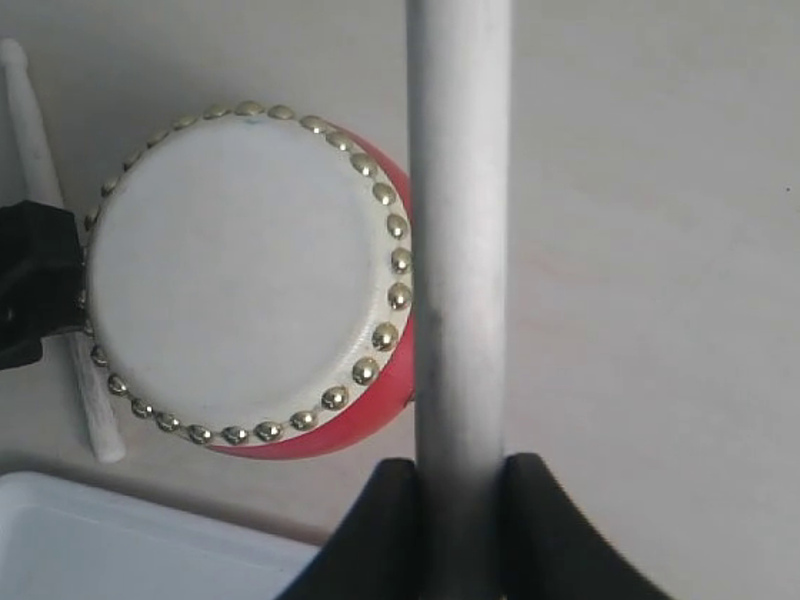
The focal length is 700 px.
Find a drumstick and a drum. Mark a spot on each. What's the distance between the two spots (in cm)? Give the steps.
Drumstick: pixel (42, 182), depth ≈ 37.2 cm
Drum: pixel (247, 300), depth ≈ 23.7 cm
Offset across the image ≈ 15.8 cm
Depth offset = 37.2 − 23.7 = 13.5 cm
Distance = √(offset across the image² + depth offset²) = √(15.8² + 13.5²) = 20.8 cm
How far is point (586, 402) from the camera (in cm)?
32.4
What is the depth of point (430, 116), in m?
0.095
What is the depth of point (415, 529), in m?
0.103
